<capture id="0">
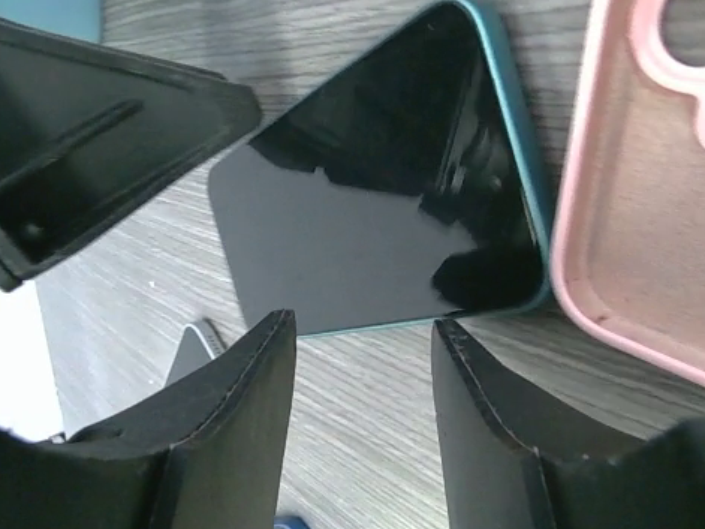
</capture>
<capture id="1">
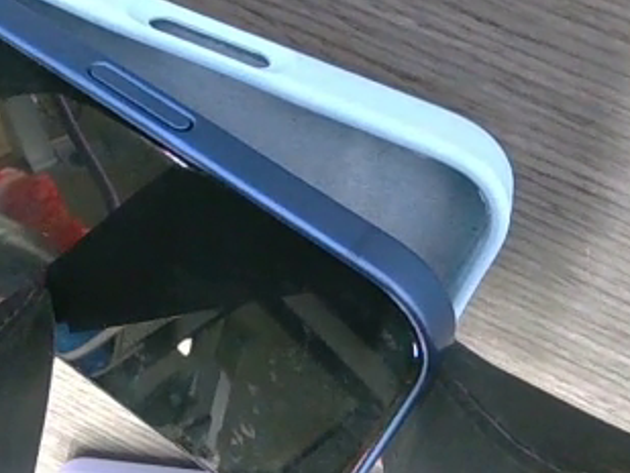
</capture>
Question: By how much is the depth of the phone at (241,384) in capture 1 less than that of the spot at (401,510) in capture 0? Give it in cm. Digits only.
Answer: 6.7

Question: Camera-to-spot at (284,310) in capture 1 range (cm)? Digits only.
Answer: 11.6

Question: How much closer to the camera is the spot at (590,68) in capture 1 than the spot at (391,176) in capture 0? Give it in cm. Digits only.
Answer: 3.2

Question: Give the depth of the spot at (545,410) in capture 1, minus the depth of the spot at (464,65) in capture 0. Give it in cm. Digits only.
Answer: -3.1

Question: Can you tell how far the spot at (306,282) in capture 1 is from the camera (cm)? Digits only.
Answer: 11.2

